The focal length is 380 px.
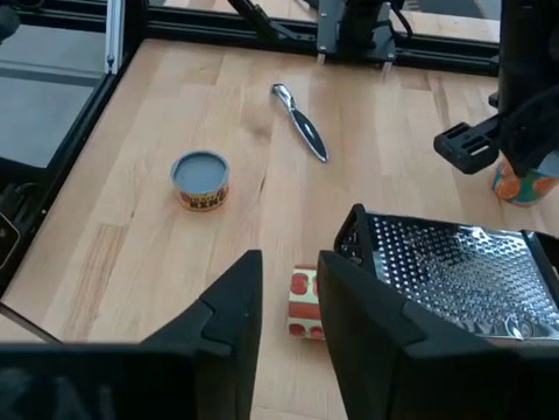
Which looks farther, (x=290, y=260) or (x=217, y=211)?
(x=217, y=211)

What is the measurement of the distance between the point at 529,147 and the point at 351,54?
1.079 feet

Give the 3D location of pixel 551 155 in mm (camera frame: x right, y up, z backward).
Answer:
(307, 61, -444)

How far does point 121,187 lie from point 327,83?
34.3 cm

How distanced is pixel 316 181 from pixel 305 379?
0.23 m

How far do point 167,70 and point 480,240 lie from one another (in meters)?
0.48

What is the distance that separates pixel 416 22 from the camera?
714 millimetres

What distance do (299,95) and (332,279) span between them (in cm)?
50.7

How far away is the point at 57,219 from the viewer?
400 millimetres

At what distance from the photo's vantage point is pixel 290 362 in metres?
0.34

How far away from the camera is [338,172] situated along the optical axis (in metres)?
0.48

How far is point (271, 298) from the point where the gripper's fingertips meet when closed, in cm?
27.1

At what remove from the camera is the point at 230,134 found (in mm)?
501

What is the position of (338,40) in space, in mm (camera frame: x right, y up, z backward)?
(94, 274, -615)

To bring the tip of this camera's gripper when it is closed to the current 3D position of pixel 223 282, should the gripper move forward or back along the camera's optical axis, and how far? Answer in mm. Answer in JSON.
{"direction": "back", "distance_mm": 29}

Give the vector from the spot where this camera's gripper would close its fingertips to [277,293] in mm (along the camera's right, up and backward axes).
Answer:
(-6, -64, -266)

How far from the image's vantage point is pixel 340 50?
0.60 m

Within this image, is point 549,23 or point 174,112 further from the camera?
point 174,112

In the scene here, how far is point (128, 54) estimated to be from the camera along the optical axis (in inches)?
22.88

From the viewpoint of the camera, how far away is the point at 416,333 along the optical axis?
6.3cm

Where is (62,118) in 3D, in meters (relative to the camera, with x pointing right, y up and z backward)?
(-0.918, 0.386, -1.532)

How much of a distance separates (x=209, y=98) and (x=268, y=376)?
0.38 metres

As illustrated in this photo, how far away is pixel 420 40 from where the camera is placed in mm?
643

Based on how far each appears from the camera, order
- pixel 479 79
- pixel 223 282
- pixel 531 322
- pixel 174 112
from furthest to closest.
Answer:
pixel 479 79 → pixel 174 112 → pixel 531 322 → pixel 223 282

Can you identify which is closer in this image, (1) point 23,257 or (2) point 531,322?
(2) point 531,322

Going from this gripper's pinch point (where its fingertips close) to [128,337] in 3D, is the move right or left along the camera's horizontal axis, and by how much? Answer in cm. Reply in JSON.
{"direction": "left", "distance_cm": 14.1}

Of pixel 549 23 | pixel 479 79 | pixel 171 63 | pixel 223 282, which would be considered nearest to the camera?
pixel 223 282
